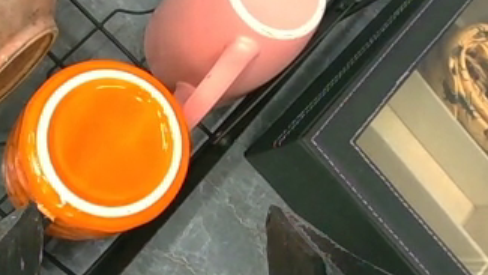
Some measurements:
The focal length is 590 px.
1. If this image were projected onto a thin screen and watched from in front of the screen, would the pink mug at [239, 18] appear to the left or right of the orange mug at [98, 146]?
Right
2. Imagine showing someone this image flipped left-to-right; which object would they see farther left, the pink mug at [239, 18] or the orange mug at [98, 146]?
The pink mug
